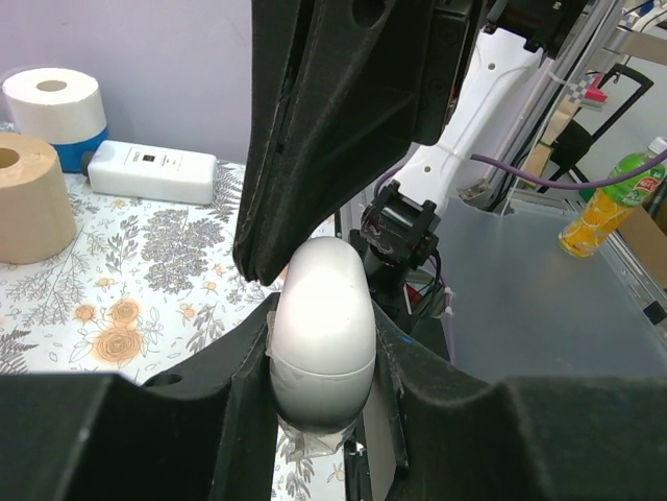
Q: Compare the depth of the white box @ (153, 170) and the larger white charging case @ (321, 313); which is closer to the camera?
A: larger white charging case
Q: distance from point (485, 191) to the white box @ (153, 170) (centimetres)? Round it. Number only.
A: 58
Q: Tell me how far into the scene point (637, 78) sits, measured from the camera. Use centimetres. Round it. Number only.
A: 159
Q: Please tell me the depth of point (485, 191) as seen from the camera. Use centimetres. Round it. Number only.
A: 78
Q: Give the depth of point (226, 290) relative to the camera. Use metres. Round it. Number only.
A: 0.50
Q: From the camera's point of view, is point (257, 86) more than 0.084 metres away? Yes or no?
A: Yes.
